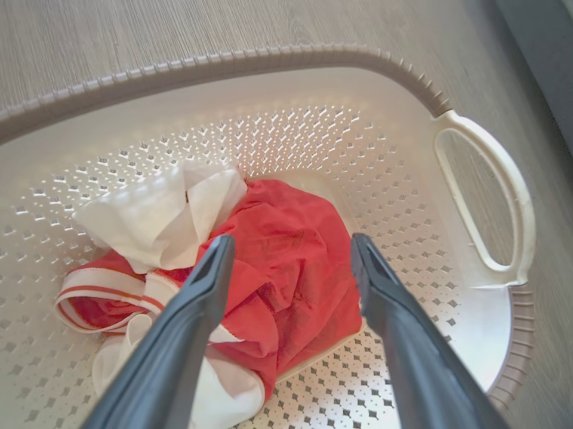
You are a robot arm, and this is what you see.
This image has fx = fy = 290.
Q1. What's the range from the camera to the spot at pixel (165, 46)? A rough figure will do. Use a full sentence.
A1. The range from the camera to the spot at pixel (165, 46) is 0.31 m.

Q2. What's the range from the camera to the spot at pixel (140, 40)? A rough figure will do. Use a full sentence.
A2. The range from the camera to the spot at pixel (140, 40) is 0.30 m.

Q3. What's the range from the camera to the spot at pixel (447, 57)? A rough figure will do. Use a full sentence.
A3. The range from the camera to the spot at pixel (447, 57) is 0.38 m.

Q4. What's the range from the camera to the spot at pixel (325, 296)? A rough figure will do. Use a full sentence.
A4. The range from the camera to the spot at pixel (325, 296) is 0.24 m.

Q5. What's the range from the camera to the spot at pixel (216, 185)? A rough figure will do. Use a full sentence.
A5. The range from the camera to the spot at pixel (216, 185) is 0.22 m.

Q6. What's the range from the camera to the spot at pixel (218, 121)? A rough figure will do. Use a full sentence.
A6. The range from the camera to the spot at pixel (218, 121) is 0.19 m.

